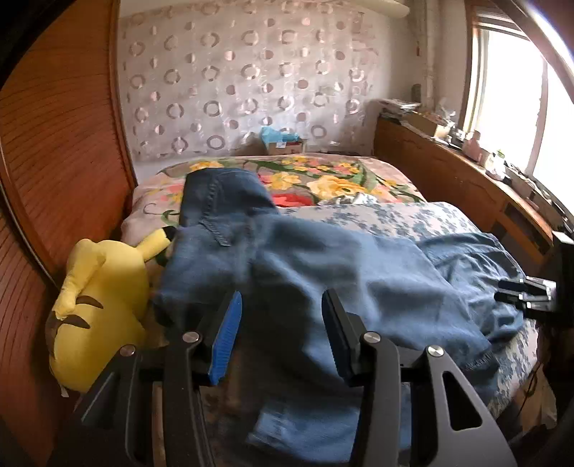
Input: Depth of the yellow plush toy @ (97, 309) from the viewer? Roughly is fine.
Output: Approximately 27 cm.
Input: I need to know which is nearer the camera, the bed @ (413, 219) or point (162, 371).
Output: Point (162, 371) is closer to the camera.
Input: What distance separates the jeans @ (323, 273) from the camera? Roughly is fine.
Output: The jeans @ (323, 273) sits about 16 cm away.
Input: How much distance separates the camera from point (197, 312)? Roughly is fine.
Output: 17 cm or so.
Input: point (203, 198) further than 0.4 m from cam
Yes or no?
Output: no
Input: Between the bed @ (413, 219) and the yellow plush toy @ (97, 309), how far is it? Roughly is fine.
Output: Straight line: 60 cm.
